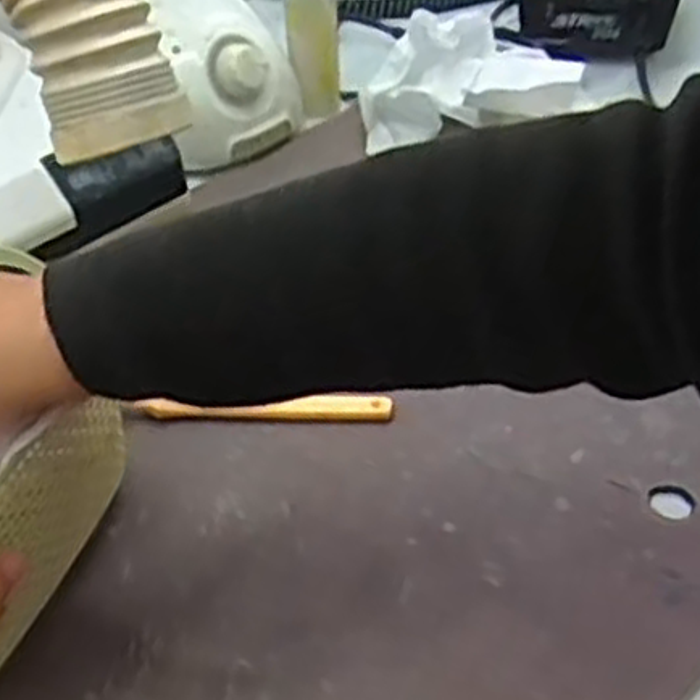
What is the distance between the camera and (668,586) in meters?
0.41

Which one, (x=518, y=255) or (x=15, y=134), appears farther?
(x=15, y=134)

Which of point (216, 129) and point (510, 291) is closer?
point (510, 291)

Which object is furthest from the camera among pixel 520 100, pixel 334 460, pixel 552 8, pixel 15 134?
pixel 552 8

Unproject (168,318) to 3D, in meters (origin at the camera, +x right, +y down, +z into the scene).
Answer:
(-0.057, -0.009, 0.335)

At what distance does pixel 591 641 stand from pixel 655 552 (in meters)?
0.05

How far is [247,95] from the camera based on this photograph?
0.65 m

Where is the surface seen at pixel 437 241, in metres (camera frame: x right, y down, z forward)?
(0.026, -0.031, 0.324)

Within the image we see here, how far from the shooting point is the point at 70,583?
418 millimetres

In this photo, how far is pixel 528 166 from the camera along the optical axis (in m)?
0.33

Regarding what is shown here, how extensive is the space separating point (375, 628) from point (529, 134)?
0.609 feet

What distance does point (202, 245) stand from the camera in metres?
0.33

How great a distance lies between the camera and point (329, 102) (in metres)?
0.71

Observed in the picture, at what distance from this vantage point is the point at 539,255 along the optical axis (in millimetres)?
323

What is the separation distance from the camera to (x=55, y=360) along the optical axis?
1.098 ft

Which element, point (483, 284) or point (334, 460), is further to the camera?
point (334, 460)

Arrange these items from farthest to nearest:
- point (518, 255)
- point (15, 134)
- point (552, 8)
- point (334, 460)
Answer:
1. point (552, 8)
2. point (15, 134)
3. point (334, 460)
4. point (518, 255)

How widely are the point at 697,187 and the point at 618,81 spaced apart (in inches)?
17.23

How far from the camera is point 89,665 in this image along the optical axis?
387 mm

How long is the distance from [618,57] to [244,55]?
0.837 ft

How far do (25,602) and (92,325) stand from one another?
0.400 ft

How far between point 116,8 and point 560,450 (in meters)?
0.26

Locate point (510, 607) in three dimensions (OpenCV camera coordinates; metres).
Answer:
(0.062, 0.099, 0.403)
